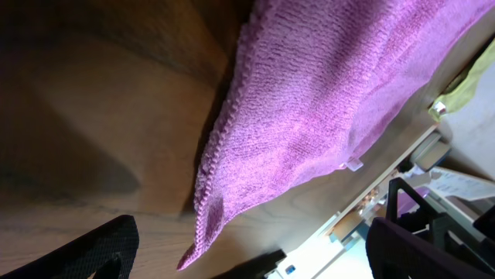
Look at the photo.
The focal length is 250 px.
Up or down, and how much, to bring the fingers in line with the purple cloth located at x=339, y=56 in the wrist camera picture?
A) 5.5 centimeters up
B) 5.5 centimeters down
A)
Ignoring left-right and up-down, how far ahead of the fingers along the tool axis is the purple cloth located at x=339, y=56?
A) 3.7 centimeters
B) 5.3 centimeters
B)
Sideways, where's the purple cloth located at x=339, y=56 compared to the fingertips?
A) 4.3 centimeters right
B) 4.3 centimeters left
A)
